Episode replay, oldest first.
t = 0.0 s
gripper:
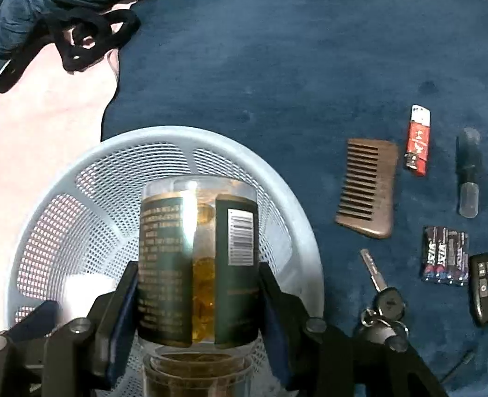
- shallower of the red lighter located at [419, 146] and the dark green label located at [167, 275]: dark green label
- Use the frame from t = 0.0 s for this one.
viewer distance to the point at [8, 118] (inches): 15.8
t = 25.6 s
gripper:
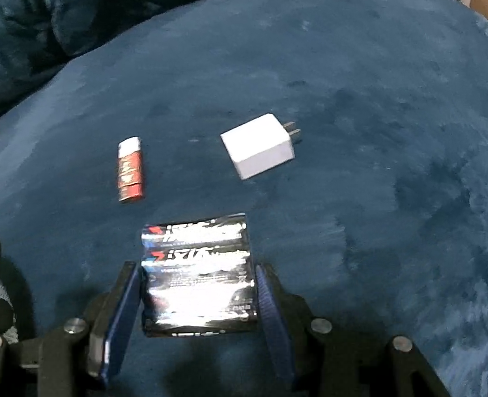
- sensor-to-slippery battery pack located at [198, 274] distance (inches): 4.4
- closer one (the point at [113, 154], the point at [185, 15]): point at [113, 154]
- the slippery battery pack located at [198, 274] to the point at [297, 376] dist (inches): 2.4
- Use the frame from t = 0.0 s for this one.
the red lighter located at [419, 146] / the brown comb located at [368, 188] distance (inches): 2.9
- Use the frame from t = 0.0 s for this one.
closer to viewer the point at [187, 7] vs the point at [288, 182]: point at [288, 182]
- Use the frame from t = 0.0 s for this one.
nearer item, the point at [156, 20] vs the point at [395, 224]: point at [395, 224]
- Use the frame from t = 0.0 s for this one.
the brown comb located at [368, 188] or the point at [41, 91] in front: brown comb located at [368, 188]
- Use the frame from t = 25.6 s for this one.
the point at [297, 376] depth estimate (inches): 2.5
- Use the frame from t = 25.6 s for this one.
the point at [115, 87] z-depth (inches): 14.7
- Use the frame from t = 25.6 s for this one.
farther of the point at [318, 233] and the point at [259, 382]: point at [318, 233]
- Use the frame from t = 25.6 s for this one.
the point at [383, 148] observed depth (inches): 8.3
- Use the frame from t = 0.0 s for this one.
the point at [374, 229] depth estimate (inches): 8.7
